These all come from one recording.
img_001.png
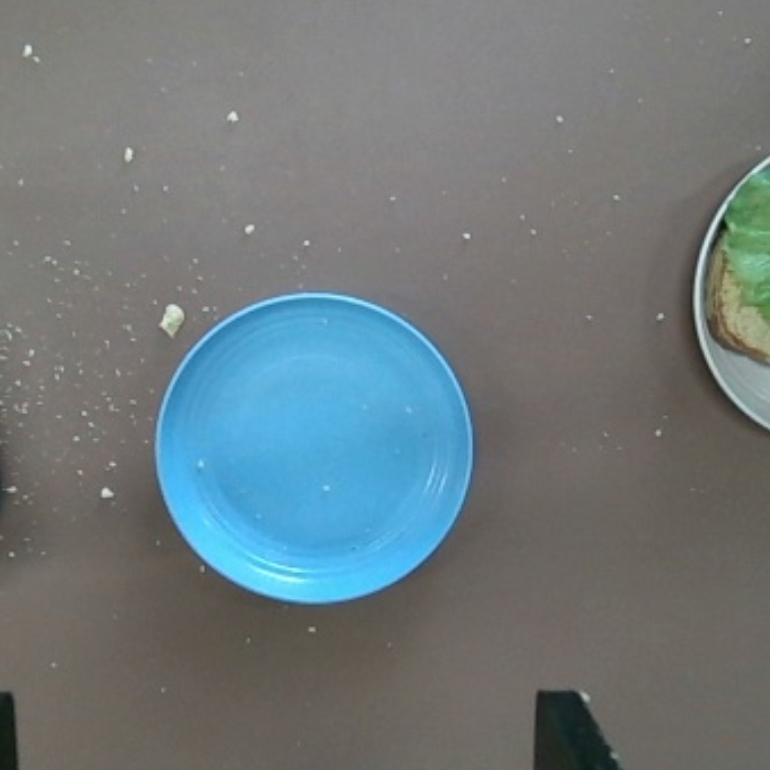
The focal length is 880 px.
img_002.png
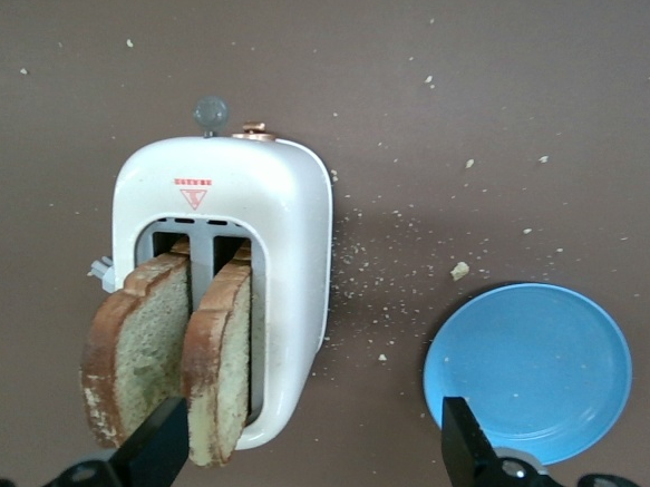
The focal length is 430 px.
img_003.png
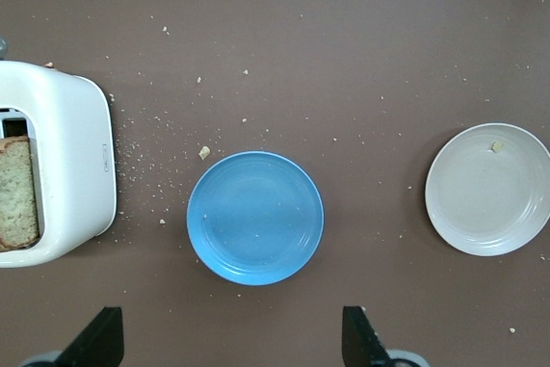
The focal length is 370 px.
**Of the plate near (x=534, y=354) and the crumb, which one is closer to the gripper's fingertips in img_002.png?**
The crumb.

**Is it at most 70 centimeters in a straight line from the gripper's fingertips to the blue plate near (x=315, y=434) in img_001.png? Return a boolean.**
True

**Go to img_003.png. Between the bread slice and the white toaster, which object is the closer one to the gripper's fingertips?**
The bread slice.

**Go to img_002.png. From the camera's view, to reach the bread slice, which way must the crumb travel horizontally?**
Left.

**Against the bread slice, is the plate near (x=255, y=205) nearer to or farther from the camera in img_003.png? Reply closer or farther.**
Farther.

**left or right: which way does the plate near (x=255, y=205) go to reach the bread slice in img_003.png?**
Left.

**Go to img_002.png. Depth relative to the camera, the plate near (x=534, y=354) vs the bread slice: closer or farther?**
Farther.

